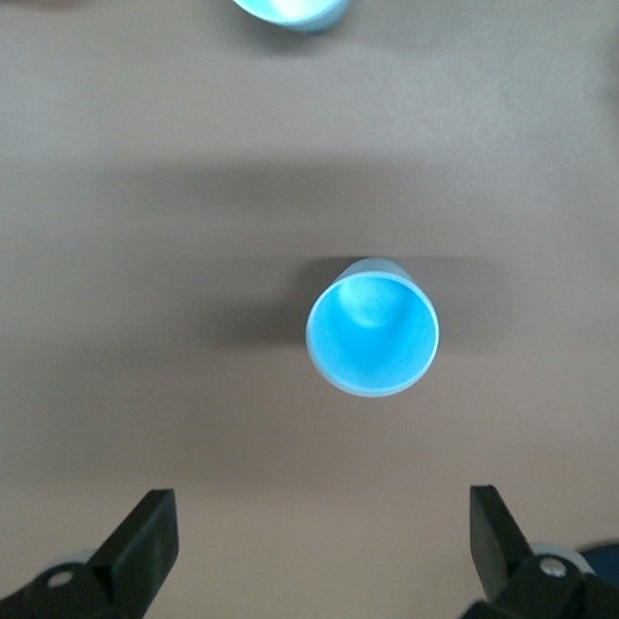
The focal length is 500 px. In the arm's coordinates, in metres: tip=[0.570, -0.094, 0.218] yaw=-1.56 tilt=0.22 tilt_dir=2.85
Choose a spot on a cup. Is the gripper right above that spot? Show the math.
Cup: at (373, 332)
Where the gripper would land: (358, 300)
Offset right in the picture ≈ 0.011 m
Offset up in the picture ≈ -0.022 m
Picture right, in the arm's axes = (cos(yaw), sin(yaw)) = (cos(-1.56), sin(-1.56)) = (0.011, -1.000)
Picture up, in the arm's axes = (-sin(yaw), cos(yaw)) = (1.000, 0.011)
Move = offset right * picture right + offset up * picture up = 0.011 * (0.011, -1.000) + (-0.022) * (1.000, 0.011) = (-0.022, -0.011) m
Target = tip + move = (0.570, -0.094) + (-0.022, -0.011) = (0.548, -0.105) m
Distance to move = sqrt((-0.022)^2 + (-0.011)^2) = 0.025 m
Lined up (within 0.02 m)? 0.025 >= 0.02, so no
